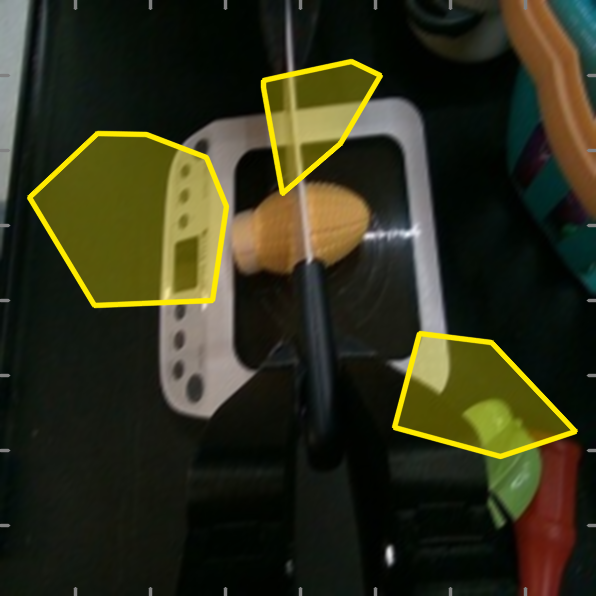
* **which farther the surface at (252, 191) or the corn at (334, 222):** surface at (252, 191)
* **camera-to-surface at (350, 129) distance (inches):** 10
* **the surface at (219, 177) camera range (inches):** 10
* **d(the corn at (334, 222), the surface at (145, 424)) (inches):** 6
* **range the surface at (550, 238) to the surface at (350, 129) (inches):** 6
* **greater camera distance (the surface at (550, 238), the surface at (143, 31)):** surface at (143, 31)
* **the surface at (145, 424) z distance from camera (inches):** 10
